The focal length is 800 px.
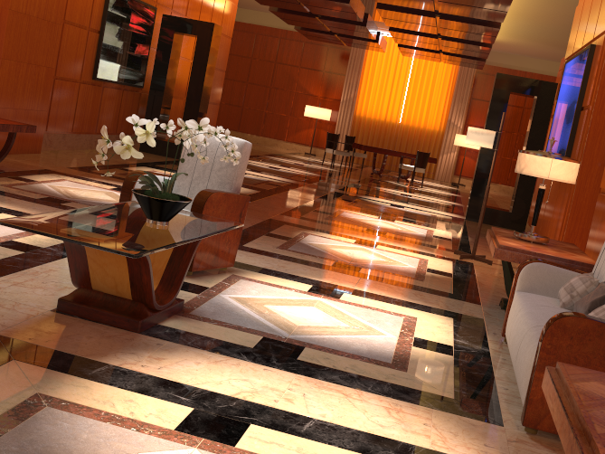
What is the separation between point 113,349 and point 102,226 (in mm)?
639

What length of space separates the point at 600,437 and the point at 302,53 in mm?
24140

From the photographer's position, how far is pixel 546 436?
12.2 ft

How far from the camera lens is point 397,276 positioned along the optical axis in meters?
7.02

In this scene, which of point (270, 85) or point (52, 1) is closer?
point (52, 1)

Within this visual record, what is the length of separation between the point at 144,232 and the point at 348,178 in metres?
14.1

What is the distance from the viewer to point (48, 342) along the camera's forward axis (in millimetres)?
3630

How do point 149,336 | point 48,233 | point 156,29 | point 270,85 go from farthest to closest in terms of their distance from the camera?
point 270,85
point 156,29
point 149,336
point 48,233

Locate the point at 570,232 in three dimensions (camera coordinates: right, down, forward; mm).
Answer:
(2843, 59, 8588)

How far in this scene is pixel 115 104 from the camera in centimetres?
1341

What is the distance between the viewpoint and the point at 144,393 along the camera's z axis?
3.26m

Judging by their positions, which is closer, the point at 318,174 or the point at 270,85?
the point at 318,174

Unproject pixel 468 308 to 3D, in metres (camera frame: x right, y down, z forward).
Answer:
(1.28, 0.63, 6.24)

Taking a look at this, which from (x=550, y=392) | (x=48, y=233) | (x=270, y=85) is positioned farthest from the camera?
(x=270, y=85)

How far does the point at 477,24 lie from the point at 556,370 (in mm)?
11985

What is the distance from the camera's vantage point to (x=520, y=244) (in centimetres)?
580

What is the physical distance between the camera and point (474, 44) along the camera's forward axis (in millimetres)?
16533

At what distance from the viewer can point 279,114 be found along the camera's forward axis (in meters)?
25.7

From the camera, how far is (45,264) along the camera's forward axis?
5.01 meters

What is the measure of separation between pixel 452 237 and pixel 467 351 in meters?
5.85

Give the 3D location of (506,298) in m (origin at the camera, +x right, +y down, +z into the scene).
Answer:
(1.62, 0.57, 6.44)

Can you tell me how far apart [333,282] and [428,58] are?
52.3 ft

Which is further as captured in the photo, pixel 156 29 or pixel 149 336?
pixel 156 29
